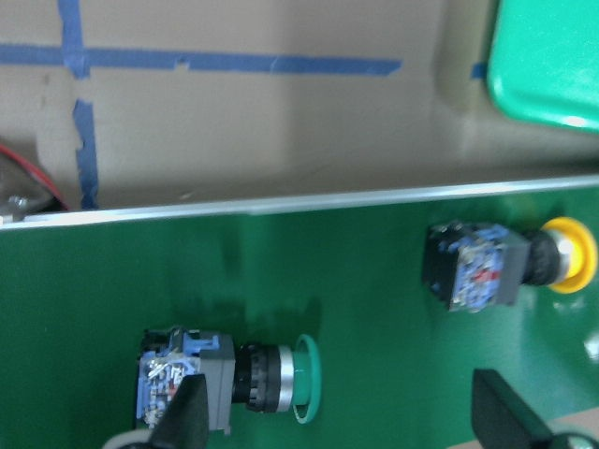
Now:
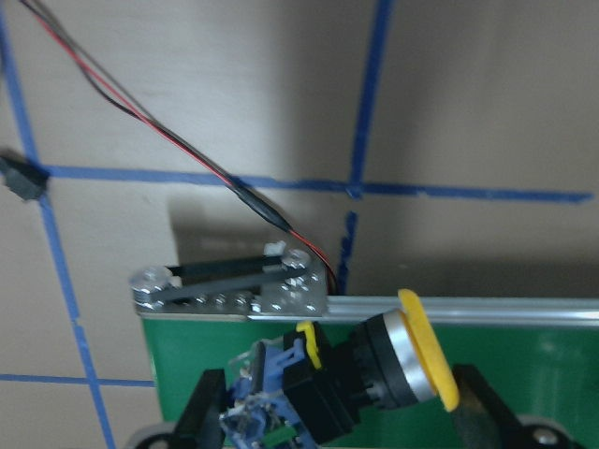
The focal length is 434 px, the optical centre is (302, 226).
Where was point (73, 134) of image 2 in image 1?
out of view
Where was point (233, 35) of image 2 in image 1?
out of view
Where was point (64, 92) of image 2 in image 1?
out of view
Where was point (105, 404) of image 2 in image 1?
out of view
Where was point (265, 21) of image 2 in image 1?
out of view
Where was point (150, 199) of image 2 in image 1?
out of view
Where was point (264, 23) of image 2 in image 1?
out of view
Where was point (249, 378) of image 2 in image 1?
moved
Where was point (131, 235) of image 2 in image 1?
out of view
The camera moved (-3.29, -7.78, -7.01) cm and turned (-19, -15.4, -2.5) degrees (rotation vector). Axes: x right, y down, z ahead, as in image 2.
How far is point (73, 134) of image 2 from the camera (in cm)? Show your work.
Match in image 1: out of view, so can't triangulate
Depth by eye ≈ 28.9 cm
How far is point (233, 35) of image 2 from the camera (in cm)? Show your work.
Match in image 1: out of view, so can't triangulate
Depth by eye ≈ 26.1 cm
